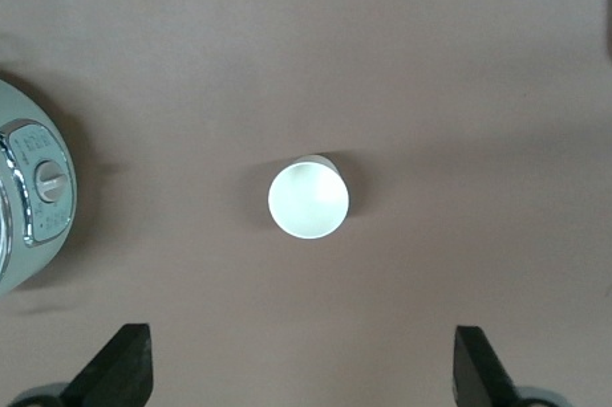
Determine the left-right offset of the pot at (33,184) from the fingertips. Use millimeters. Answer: Left: 272 millimeters.
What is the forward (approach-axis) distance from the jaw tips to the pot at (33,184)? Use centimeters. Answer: 31.5 centimeters.
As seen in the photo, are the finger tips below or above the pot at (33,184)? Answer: Below.
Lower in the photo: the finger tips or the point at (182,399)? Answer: The point at (182,399).
